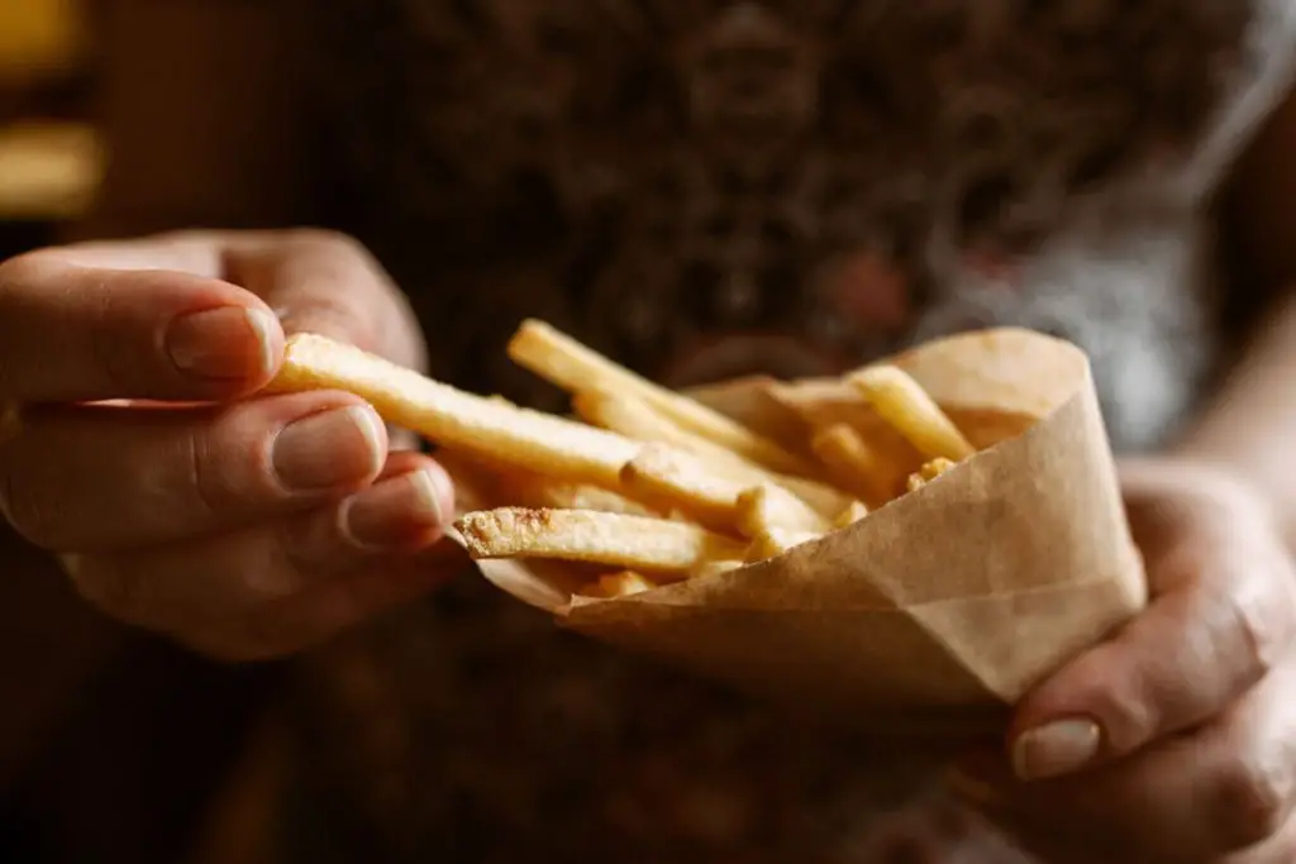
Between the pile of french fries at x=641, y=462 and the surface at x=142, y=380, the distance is 0.07 m.
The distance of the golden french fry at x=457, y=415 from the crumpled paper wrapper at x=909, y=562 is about 0.07 m.
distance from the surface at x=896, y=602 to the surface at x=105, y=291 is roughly 0.12 m
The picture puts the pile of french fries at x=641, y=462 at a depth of 0.27 m.
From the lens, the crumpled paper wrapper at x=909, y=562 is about 0.27 m away.
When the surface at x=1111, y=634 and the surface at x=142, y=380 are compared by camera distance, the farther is the surface at x=1111, y=634.
